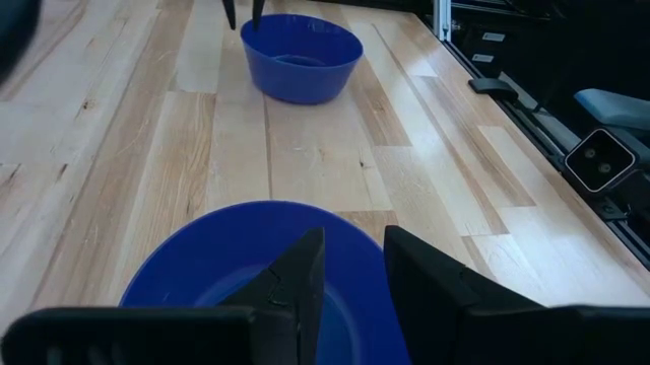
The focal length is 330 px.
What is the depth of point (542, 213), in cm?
27.0
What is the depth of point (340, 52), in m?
0.366
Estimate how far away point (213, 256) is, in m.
0.165
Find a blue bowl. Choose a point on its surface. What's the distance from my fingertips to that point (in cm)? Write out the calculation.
Where the fingertips would meet: pixel (357, 242), depth ≈ 11.0 cm
Blue bowl: pixel (303, 52), depth ≈ 37.6 cm
Forward = object depth − fingertip depth = 37.6 − 11.0 = 26.6 cm
Right of the fingertips ≈ -3.8 cm
Down from the fingertips ≈ -17.2 cm
Distance = √(forward² + right² + down²) = √(26.6² + (-3.8)² + (-17.2)²) = 31.9 cm
